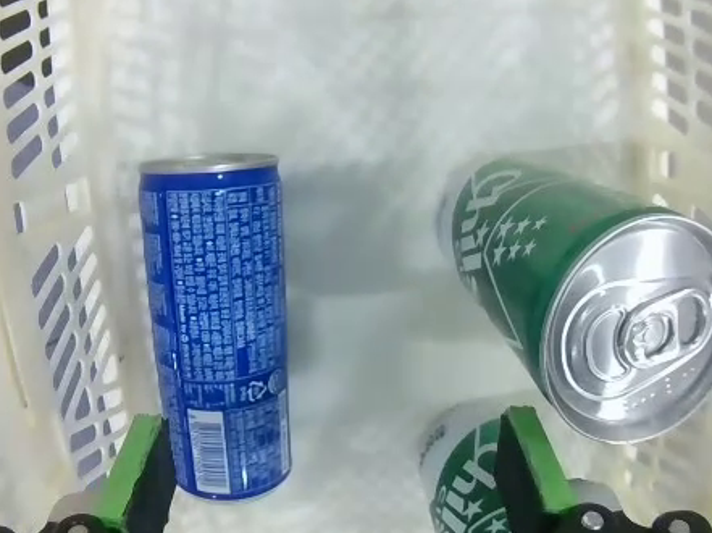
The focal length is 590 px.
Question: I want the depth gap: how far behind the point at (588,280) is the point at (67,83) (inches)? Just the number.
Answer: 3.4

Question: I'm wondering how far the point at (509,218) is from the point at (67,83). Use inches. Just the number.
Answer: 6.7

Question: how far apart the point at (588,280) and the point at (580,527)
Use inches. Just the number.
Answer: 1.9

